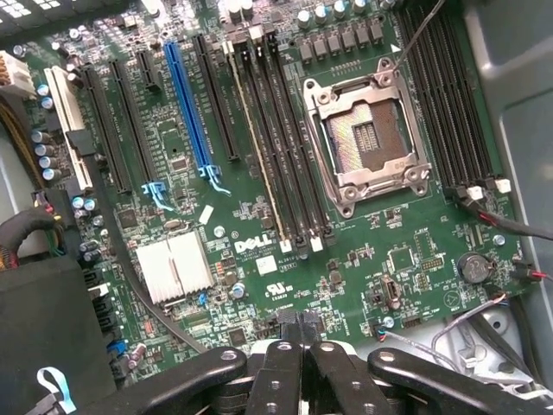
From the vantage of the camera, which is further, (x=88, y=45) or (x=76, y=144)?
(x=88, y=45)

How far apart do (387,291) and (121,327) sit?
0.197 meters

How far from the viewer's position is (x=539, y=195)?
0.745 feet

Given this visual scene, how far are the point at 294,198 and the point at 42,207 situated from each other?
157mm

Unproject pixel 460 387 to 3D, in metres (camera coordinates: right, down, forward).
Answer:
(0.046, 0.044, 0.085)

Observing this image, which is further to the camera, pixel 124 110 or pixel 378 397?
pixel 124 110

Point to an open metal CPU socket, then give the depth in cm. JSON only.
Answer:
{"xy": [367, 137], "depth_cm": 24.4}

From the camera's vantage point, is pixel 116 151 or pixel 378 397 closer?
pixel 378 397

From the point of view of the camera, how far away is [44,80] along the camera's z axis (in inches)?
9.60

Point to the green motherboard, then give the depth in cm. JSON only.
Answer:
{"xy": [362, 259], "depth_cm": 25.1}

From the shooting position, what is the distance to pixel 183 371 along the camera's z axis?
0.092 meters

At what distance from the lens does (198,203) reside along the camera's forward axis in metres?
0.248

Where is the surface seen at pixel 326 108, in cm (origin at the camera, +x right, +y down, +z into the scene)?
(3.6, -7.3, 24.1)

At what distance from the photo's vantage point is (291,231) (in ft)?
0.804

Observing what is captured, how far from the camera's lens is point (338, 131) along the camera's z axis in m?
0.244

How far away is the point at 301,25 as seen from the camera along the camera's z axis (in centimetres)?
24.1

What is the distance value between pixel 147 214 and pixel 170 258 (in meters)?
0.037

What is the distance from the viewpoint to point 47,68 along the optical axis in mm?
230

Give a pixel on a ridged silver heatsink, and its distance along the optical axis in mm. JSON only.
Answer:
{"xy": [174, 266], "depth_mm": 241}

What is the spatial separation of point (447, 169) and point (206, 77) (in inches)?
7.23
